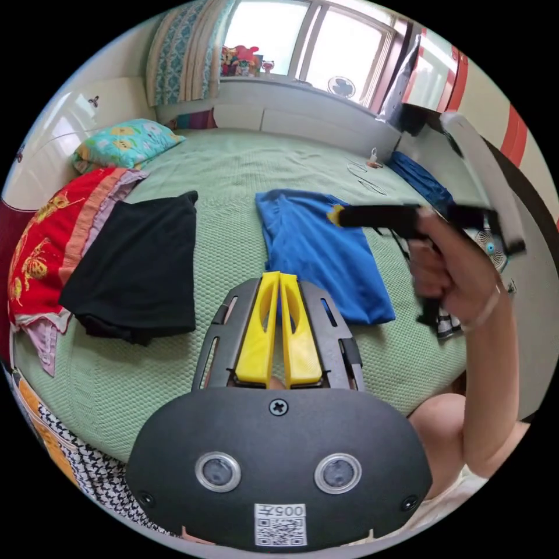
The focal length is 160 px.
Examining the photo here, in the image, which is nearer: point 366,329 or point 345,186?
point 366,329

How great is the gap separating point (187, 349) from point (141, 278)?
0.15m

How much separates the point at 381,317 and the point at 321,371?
273 mm

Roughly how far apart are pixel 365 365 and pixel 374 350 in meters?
0.04

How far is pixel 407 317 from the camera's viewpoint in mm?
317

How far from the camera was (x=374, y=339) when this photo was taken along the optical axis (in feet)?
0.91

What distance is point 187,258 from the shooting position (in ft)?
0.85

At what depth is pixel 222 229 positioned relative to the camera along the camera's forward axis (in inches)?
13.04

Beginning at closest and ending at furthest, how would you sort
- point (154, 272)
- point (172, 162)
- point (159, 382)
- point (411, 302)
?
1. point (159, 382)
2. point (154, 272)
3. point (411, 302)
4. point (172, 162)

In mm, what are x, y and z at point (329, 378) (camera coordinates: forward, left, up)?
(63, -21, -41)

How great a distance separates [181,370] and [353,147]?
2062mm

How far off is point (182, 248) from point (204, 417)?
29.9cm

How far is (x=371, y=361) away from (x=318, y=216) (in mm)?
347

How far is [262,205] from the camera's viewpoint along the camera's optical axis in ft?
1.25

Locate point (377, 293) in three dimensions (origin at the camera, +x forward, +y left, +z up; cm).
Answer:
(28.9, -18.6, -1.9)

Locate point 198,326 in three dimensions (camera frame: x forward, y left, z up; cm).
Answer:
(23.2, 13.1, -6.7)

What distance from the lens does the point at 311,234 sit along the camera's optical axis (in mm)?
347

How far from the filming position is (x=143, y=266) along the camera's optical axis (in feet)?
0.76

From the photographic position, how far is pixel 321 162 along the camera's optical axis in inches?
31.12

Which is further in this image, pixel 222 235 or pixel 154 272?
pixel 222 235

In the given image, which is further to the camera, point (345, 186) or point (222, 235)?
point (345, 186)

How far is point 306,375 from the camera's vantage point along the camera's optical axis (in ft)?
0.21

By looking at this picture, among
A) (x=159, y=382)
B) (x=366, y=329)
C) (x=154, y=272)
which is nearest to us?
(x=159, y=382)
